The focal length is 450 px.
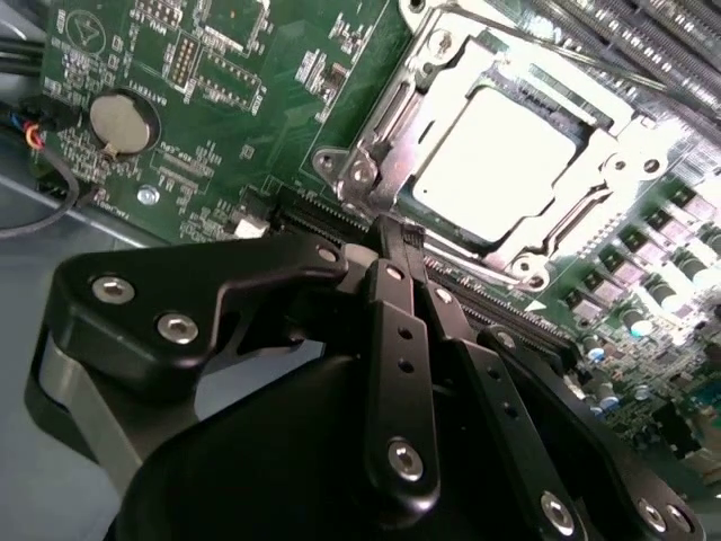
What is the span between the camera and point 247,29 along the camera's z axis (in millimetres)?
135

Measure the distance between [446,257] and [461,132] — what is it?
5.1cm

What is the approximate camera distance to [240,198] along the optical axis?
165mm

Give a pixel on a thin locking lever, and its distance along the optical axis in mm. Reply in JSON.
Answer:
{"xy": [493, 21], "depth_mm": 126}

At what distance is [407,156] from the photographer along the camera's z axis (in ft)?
0.48

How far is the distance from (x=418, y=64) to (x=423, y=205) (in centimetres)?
4.7

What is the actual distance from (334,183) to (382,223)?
0.083 ft

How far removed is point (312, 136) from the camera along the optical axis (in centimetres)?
15.2

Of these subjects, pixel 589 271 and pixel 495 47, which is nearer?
pixel 495 47

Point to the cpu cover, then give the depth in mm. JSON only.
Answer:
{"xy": [608, 186], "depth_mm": 148}

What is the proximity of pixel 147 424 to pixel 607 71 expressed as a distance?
15.0cm

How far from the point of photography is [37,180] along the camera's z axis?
0.513 ft

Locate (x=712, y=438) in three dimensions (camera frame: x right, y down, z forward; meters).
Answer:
(0.158, 0.076, 0.197)

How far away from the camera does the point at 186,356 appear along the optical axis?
0.07 m

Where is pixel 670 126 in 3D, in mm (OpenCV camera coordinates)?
(99, -45, 141)

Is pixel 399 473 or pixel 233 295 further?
pixel 233 295

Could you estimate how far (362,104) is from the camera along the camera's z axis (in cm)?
14.5

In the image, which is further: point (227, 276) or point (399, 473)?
point (227, 276)

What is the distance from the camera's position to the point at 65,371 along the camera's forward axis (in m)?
0.07

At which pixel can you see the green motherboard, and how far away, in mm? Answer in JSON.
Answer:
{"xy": [227, 68], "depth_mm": 141}
